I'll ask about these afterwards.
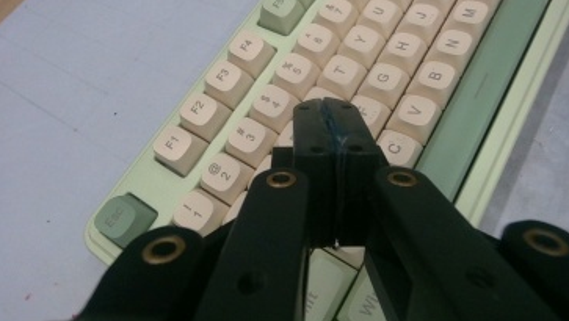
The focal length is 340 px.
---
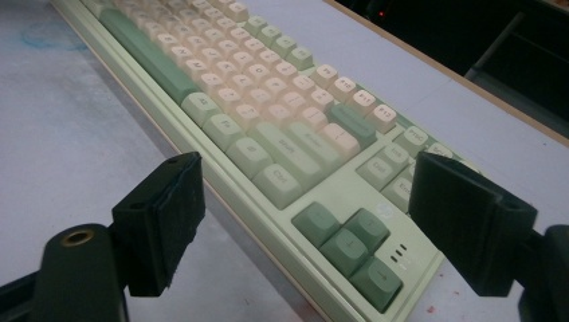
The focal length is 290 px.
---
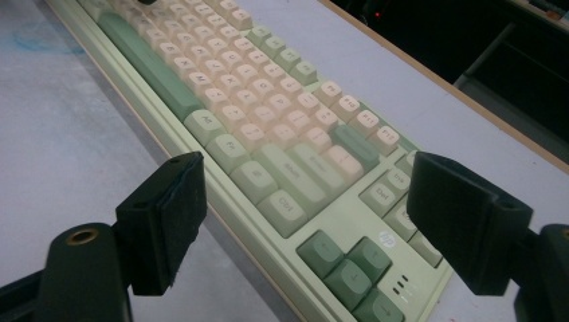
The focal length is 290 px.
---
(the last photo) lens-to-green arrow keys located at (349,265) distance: 0.141m
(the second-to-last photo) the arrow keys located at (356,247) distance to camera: 0.136m
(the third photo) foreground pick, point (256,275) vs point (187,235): point (187,235)
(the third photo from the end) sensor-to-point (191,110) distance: 0.153m
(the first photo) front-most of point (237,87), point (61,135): point (237,87)
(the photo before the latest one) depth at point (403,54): 0.411m
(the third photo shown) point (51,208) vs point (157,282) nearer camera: point (157,282)
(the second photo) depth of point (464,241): 0.076m
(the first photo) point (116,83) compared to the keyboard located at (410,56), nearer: the keyboard located at (410,56)
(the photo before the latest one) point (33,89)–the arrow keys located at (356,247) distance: 0.220m
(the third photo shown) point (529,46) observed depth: 1.252m
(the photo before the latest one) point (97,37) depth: 0.213m
